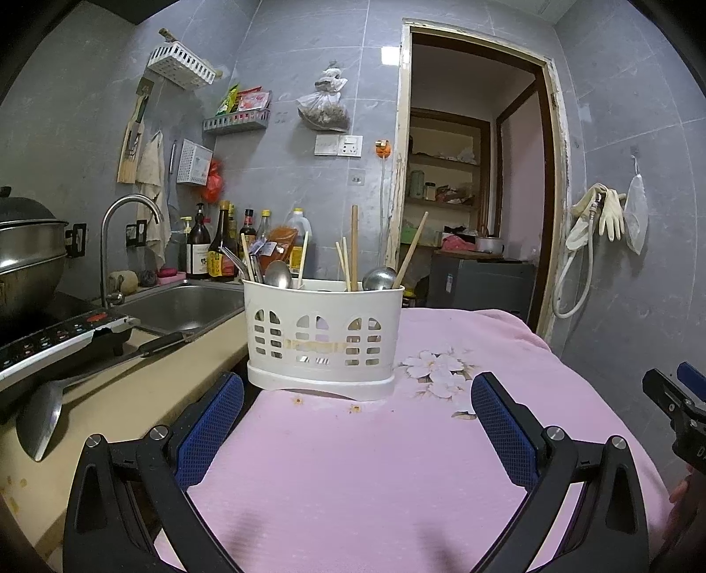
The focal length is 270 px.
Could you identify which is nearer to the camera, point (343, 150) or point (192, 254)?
point (192, 254)

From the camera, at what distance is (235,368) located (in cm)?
36.1

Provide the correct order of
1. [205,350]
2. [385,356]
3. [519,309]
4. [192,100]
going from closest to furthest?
[385,356] → [205,350] → [192,100] → [519,309]

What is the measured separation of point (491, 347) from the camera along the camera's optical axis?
468 millimetres

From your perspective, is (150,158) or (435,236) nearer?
(150,158)

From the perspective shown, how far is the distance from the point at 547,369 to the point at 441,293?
45.51 inches

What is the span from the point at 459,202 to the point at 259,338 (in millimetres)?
2216

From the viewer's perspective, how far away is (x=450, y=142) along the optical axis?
2.003m

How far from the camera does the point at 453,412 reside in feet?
0.888

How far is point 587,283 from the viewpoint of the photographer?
2.502 feet

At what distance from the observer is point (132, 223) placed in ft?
1.920

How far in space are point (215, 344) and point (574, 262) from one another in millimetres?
1249

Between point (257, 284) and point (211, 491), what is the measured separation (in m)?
0.213

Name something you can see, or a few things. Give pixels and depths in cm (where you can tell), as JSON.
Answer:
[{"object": "steel sink", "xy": [185, 304], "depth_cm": 72.8}, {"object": "black cooker", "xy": [53, 340]}, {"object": "big pink cloth", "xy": [353, 463], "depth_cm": 19.7}, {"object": "long metal ladle", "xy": [49, 410]}, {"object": "curved tap", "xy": [103, 242]}, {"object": "white plastic utensil holder", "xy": [324, 340], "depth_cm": 28.2}]

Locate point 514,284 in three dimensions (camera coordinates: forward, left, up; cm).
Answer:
(128.3, -86.5, 7.2)

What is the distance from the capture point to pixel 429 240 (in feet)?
6.981

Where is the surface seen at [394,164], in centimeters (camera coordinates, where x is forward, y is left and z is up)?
(88.2, -14.4, 47.6)

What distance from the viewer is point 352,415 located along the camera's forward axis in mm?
265
